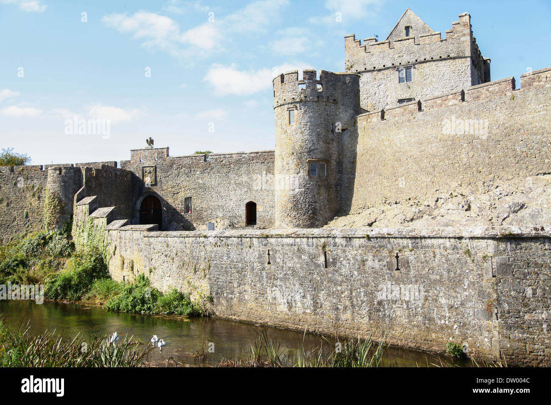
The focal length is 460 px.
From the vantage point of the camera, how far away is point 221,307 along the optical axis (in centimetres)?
1431

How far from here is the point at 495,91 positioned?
17.2 meters

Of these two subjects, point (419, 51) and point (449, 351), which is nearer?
point (449, 351)

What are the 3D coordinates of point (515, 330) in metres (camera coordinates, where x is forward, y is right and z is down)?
(8.96, 4.68, 2.49)

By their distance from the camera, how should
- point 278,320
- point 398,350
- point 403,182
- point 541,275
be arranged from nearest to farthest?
point 541,275, point 398,350, point 278,320, point 403,182

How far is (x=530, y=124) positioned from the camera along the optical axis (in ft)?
53.0

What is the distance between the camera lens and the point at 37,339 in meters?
9.64

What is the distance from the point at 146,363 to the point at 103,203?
1660 cm

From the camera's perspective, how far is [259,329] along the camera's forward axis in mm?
12953

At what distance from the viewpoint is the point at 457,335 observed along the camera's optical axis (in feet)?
32.0

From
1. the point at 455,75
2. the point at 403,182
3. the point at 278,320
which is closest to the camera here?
the point at 278,320

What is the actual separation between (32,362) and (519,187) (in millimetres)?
15251

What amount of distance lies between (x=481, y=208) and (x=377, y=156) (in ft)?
20.0

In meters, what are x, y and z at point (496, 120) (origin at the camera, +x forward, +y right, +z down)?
(17.00, 8.19, -3.03)

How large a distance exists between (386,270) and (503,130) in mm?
9271

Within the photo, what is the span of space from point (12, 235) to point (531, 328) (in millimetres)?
26412

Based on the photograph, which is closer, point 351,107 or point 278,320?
point 278,320

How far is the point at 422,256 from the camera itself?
34.0 feet

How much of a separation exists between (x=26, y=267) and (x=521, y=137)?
21.6 m

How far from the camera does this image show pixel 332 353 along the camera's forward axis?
8750mm

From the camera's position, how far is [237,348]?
455 inches

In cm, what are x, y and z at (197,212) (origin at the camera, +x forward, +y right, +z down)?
(2706, -458, 56)

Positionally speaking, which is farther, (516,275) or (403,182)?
(403,182)
